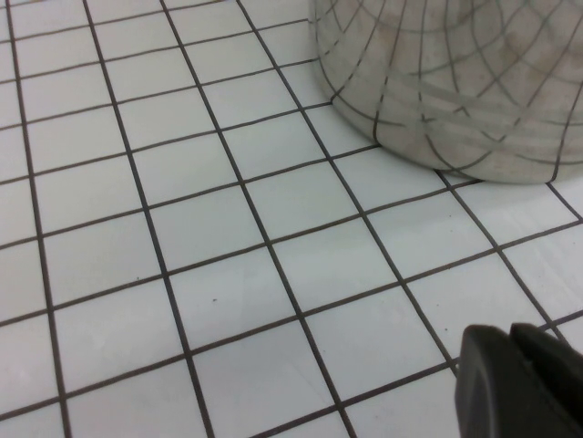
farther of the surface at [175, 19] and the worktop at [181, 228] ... the surface at [175, 19]
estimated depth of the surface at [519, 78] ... 24cm
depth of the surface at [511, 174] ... 29cm
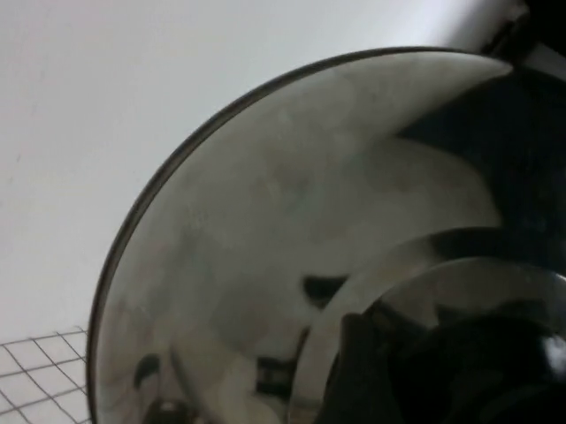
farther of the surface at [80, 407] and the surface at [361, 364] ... the surface at [80, 407]
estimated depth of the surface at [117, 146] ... 44cm
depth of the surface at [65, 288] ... 54cm
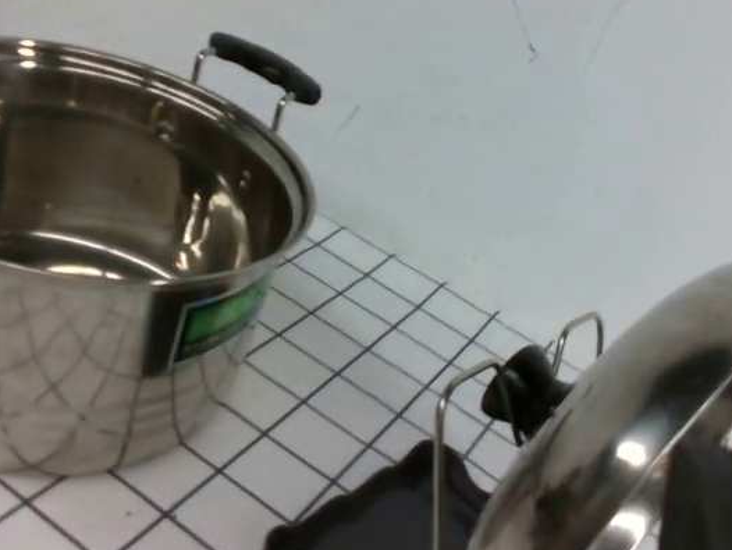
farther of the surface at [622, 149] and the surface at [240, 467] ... the surface at [622, 149]
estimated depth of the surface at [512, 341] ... 63cm
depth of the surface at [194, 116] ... 50cm
